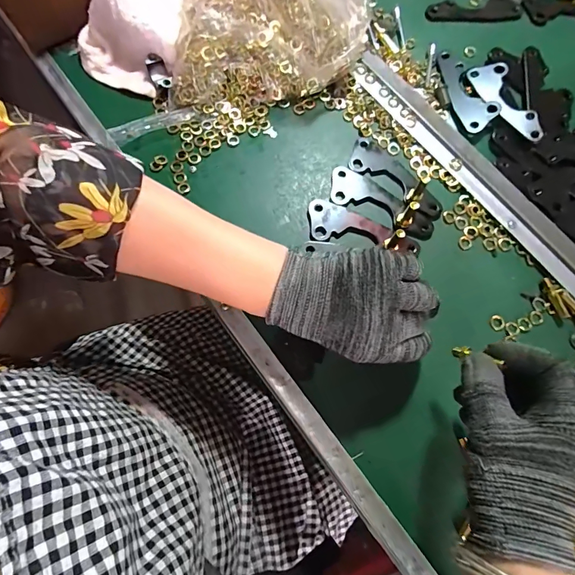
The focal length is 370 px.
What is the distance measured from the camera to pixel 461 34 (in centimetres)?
42.9

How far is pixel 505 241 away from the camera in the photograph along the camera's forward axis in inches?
14.21

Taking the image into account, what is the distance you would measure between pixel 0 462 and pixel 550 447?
273mm

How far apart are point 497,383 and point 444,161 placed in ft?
0.793

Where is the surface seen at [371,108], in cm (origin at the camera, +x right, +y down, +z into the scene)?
(9.0, -19.3, 40.1)

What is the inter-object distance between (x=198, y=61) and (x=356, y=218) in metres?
0.233

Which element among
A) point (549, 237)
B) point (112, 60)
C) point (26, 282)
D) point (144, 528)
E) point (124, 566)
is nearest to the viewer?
point (124, 566)

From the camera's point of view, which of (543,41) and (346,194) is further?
(543,41)

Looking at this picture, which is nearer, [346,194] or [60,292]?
[346,194]

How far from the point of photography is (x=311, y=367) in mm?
318

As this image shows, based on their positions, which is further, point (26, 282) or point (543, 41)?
point (26, 282)

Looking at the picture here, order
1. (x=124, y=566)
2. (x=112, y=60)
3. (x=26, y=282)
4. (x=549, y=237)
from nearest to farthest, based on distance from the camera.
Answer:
(x=124, y=566) < (x=549, y=237) < (x=112, y=60) < (x=26, y=282)

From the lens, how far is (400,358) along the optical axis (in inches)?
10.52

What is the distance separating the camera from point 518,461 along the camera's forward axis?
203mm

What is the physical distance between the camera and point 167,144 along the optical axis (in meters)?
0.391

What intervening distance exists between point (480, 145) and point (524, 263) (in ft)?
0.433

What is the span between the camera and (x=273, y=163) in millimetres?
382

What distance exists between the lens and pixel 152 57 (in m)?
0.394

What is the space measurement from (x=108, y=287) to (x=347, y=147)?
0.933m

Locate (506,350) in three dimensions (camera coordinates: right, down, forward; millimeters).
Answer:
(150, 43, 255)

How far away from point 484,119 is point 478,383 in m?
0.292

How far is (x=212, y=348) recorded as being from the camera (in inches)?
18.81

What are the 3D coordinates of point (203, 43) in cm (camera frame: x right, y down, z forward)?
(-8.6, -24.9, 38.0)
